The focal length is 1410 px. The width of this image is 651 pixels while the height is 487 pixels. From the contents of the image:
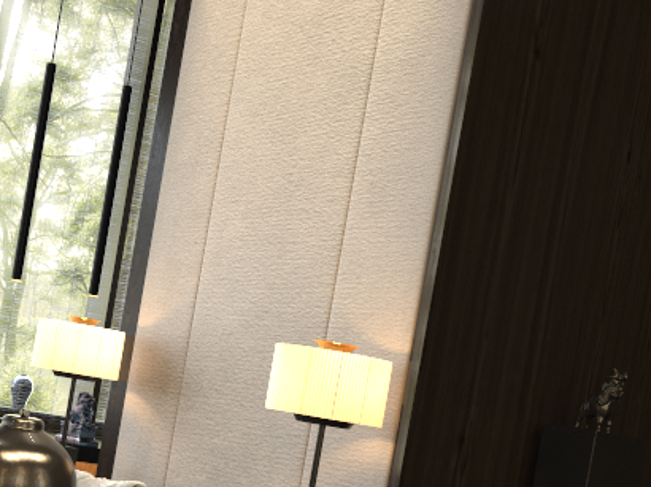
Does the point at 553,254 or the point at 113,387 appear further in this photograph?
the point at 113,387

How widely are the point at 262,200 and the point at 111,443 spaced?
4.58 ft

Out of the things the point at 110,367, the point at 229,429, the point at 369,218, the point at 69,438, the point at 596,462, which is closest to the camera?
the point at 596,462

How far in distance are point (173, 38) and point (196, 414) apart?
69.2 inches

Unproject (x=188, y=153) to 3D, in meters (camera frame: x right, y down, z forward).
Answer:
(-0.59, -0.38, 6.07)

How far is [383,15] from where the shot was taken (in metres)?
5.10

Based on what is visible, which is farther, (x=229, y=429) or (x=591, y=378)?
(x=229, y=429)

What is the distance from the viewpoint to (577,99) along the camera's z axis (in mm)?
4860

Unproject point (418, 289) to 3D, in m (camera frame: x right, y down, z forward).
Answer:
(0.30, 0.15, 4.62)

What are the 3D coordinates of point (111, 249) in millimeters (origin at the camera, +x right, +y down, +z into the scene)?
(-1488, 43, 9818)

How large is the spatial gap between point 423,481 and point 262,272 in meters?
1.24

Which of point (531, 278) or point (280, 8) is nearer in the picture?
point (531, 278)

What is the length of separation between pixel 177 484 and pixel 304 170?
1371mm

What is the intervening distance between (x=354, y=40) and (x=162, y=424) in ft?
5.77

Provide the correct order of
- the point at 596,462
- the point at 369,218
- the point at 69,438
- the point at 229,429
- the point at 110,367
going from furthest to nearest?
the point at 69,438 > the point at 110,367 > the point at 229,429 > the point at 369,218 > the point at 596,462

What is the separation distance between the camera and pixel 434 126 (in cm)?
473

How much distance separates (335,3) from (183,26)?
118 cm

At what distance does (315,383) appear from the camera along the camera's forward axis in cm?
426

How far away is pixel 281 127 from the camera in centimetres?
550

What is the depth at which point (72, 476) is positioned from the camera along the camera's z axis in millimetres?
3341

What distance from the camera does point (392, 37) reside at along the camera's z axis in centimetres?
502

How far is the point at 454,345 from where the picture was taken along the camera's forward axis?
15.0ft

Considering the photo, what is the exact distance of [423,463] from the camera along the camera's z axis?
4.50 meters
